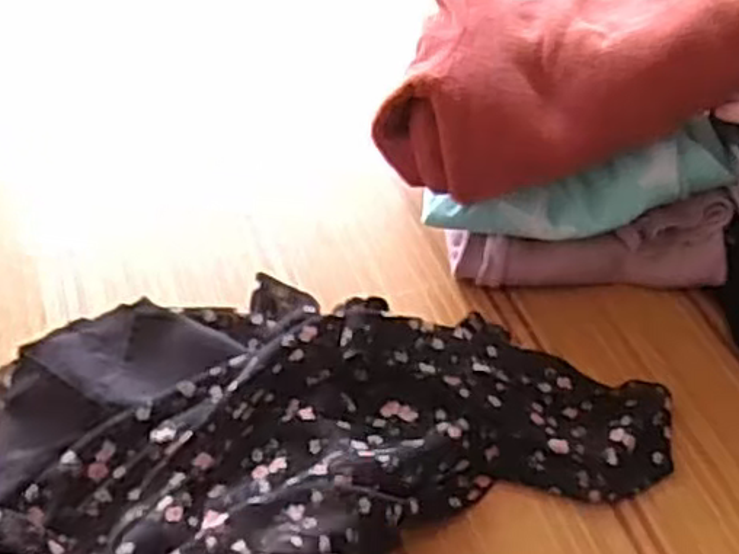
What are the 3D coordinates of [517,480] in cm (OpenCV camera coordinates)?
(10.1, 13.6, 62.6)

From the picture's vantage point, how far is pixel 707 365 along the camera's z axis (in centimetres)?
69.3

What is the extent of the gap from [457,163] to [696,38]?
0.188 meters

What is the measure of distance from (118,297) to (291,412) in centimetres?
20.8

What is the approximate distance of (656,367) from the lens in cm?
69.0

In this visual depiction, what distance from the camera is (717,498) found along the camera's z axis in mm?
615

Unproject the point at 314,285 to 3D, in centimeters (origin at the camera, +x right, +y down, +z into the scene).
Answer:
(-3.9, 0.6, 77.0)

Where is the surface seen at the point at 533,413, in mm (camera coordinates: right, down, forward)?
(114, 93, 638)

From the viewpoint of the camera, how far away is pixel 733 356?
700 mm

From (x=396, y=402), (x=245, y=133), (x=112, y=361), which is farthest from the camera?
(x=245, y=133)

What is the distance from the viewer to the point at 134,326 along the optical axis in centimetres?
73.9

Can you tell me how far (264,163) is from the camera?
91.0 centimetres

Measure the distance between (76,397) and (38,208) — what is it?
231mm

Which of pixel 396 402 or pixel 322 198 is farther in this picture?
pixel 322 198

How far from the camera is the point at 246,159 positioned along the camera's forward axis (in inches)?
36.15

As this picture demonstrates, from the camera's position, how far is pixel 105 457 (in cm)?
64.4

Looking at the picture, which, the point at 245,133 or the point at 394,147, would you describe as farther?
the point at 245,133

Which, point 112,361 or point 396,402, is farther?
point 112,361

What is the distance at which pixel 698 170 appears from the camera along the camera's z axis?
672 mm

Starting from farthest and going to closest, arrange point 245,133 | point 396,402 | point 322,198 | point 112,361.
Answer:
1. point 245,133
2. point 322,198
3. point 112,361
4. point 396,402

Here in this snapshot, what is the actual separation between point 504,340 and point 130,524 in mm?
273

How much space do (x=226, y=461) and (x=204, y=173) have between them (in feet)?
1.179

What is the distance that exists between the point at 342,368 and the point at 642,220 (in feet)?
0.851
